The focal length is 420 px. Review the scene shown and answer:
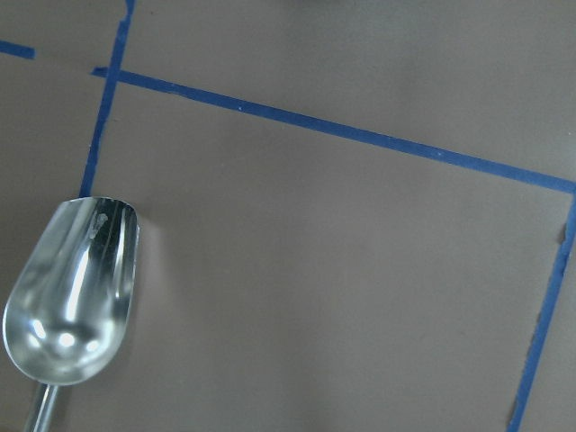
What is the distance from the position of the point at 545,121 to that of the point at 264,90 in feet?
0.761

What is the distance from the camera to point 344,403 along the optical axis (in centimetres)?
35.7

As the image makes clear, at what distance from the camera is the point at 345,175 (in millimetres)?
348

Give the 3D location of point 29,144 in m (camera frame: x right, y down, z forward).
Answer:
(-0.227, -0.061, 0.362)

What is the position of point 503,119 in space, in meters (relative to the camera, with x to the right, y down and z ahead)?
(0.175, -0.078, 0.340)

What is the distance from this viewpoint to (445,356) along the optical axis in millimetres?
350

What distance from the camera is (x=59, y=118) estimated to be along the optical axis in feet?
1.180

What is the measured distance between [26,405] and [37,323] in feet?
0.328

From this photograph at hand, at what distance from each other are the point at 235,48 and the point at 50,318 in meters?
0.267

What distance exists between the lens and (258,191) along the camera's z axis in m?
0.353

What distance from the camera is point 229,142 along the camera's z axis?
35.3cm

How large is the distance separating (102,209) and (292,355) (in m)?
0.202

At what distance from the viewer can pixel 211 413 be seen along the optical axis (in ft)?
1.192

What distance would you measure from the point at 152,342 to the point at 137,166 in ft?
0.506

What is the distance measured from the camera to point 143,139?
0.357 m

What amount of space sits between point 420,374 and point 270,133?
0.788 feet

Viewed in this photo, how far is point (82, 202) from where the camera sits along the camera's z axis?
0.347m

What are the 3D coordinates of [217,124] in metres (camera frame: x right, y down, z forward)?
(-0.061, -0.076, 0.353)

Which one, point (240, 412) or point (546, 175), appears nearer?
point (546, 175)
